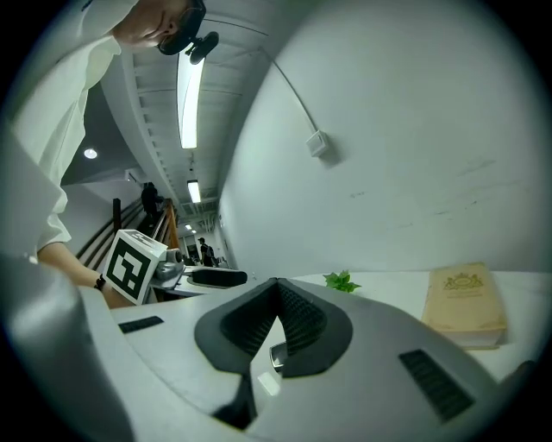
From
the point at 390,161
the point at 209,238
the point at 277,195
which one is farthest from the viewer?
the point at 209,238

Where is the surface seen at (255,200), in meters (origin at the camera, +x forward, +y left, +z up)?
(1.302, 0.235, 0.165)

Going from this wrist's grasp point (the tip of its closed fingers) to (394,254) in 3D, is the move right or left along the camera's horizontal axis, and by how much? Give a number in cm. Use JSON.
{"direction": "right", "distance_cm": 42.3}

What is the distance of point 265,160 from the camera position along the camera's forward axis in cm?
99.5

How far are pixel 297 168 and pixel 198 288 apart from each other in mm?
718

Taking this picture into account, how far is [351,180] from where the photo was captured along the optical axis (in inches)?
18.54

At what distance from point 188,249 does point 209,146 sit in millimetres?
4107

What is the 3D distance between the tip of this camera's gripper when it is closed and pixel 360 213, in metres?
0.492

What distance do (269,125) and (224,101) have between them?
3.208 ft

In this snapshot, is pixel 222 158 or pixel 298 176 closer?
pixel 298 176

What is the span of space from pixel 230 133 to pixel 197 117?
0.728 m

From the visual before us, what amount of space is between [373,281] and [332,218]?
0.319 m

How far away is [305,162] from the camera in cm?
65.1

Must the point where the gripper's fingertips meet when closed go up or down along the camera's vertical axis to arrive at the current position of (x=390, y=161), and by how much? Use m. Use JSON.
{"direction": "up", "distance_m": 0.235}

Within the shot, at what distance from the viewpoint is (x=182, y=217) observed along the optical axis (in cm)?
377.5

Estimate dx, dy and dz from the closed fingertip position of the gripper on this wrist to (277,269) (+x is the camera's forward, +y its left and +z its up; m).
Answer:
(1.104, 0.009, -0.460)

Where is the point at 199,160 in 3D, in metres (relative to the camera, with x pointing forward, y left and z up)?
(2.126, 1.496, 1.073)

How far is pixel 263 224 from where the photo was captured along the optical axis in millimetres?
1265

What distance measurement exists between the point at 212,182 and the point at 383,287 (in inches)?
145.97

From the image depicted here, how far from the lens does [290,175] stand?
0.782m

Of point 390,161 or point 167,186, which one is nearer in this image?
point 390,161

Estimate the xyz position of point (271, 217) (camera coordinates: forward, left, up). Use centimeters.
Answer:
(109.0, 6.4, -0.1)

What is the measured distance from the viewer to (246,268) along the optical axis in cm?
235.7

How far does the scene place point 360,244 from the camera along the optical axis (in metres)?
0.487

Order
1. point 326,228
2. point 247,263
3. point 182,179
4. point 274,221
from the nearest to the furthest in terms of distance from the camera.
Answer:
point 326,228 < point 274,221 < point 247,263 < point 182,179

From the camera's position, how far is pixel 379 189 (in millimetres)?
388

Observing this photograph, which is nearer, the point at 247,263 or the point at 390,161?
the point at 390,161
